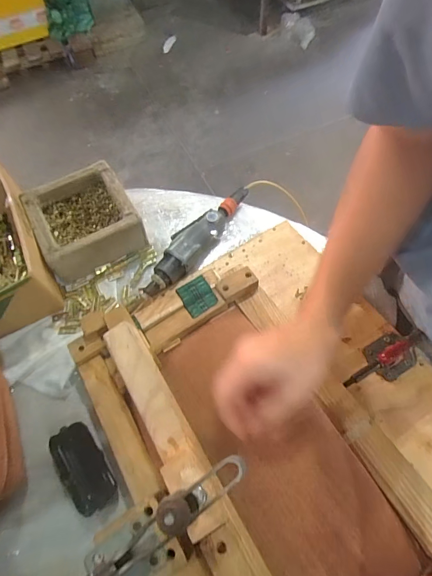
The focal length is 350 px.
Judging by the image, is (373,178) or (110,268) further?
(110,268)

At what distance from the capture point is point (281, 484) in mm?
388

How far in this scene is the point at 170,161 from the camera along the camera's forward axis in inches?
77.30

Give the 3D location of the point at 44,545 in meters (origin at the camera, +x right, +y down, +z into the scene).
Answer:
(-0.211, 0.317, 0.427)

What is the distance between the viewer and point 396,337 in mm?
515

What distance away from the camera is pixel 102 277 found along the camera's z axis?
24.07 inches

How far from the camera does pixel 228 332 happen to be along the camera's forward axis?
48.8cm

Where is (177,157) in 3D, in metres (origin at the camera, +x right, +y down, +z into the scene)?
(-0.218, -0.741, 1.978)

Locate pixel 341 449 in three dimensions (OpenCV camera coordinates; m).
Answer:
(0.147, 0.189, 0.405)

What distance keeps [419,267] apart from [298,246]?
9.93 inches

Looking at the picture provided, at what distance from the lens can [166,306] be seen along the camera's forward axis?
513mm

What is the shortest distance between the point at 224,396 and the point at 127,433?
0.16m

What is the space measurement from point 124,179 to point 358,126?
51.12 inches

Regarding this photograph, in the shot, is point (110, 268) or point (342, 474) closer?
point (342, 474)

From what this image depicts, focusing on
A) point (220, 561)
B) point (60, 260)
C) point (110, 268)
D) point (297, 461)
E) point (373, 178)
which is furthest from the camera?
point (110, 268)

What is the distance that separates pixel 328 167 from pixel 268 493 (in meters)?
1.87

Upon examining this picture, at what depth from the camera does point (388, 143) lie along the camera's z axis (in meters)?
0.33

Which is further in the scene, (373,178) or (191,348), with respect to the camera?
(191,348)

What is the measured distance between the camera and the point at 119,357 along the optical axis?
41.0cm

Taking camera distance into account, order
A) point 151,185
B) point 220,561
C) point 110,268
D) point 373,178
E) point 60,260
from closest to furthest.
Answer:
point 220,561 < point 373,178 < point 60,260 < point 110,268 < point 151,185

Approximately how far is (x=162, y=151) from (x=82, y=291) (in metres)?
1.59

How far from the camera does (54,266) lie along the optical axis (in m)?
0.56

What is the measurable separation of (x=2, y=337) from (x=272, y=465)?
17.78 inches
